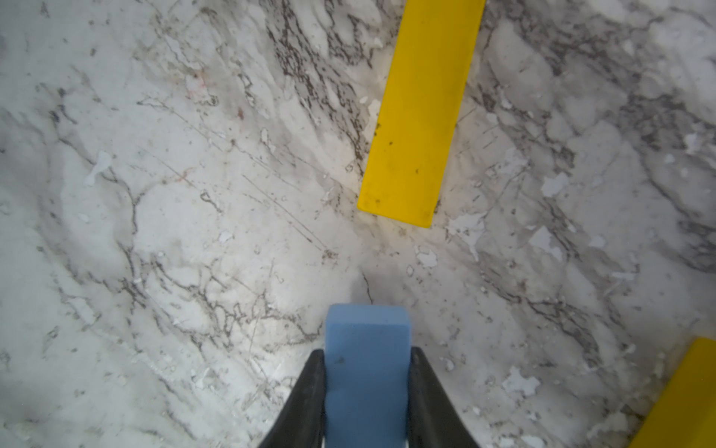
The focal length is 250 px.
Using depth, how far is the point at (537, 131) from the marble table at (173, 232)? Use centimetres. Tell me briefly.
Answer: Around 16.6 cm, point to point.
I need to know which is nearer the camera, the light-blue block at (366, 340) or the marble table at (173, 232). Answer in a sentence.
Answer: It's the light-blue block.
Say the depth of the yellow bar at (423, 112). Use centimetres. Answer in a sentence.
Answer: That's 9.6 cm.
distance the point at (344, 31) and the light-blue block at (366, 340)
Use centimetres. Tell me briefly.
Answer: About 11.8 cm, straight-line.
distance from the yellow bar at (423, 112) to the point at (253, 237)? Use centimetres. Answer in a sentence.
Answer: It comes to 8.5 cm.
